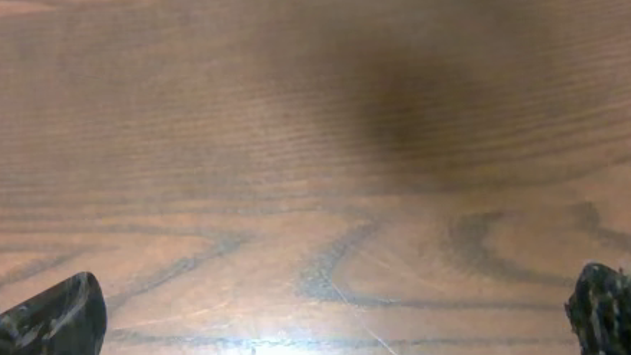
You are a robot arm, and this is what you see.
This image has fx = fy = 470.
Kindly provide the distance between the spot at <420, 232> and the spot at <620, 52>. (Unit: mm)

around 181 mm

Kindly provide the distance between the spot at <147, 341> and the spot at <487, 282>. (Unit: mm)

around 213 mm

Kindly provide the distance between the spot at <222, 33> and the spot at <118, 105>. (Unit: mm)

around 88 mm

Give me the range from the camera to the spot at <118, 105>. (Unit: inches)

around 12.8 in

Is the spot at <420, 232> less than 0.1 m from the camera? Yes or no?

no

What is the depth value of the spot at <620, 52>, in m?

around 0.299 m

